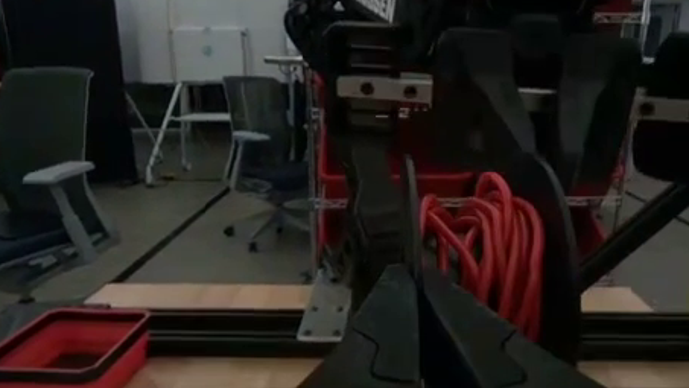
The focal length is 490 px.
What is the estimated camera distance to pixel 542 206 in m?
0.15

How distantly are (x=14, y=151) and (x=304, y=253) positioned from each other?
1.47m

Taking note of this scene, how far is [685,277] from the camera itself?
2398 mm

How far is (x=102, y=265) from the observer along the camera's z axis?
2.75 m

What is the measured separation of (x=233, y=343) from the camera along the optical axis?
52.5cm

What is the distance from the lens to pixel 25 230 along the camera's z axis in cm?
181.0

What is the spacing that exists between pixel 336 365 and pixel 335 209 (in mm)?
1720

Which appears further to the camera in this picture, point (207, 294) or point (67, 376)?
point (207, 294)

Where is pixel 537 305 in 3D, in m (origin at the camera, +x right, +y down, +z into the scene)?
(0.058, 0.033, 0.143)

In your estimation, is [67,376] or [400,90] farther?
[67,376]

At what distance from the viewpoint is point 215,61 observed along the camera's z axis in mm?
4499

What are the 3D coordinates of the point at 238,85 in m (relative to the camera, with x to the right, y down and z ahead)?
(-0.689, -0.705, 3.294)

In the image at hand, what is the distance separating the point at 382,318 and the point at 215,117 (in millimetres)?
4847

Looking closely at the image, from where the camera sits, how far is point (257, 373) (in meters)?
0.49

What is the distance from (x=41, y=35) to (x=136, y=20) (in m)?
0.91

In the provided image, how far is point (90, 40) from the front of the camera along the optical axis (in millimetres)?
3985

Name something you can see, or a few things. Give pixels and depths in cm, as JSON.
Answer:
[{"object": "small red coil", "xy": [492, 241], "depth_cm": 14.7}]

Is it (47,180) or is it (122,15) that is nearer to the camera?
(47,180)
